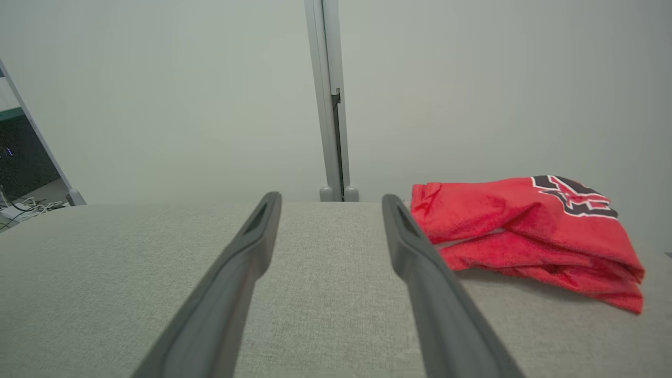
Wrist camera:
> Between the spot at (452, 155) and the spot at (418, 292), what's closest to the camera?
the spot at (418, 292)
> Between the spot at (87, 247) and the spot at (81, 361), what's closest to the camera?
the spot at (81, 361)
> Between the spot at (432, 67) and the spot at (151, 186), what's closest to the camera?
the spot at (432, 67)
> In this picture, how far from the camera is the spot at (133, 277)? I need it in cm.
29.6 cm
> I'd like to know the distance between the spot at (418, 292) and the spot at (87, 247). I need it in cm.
49.0 cm
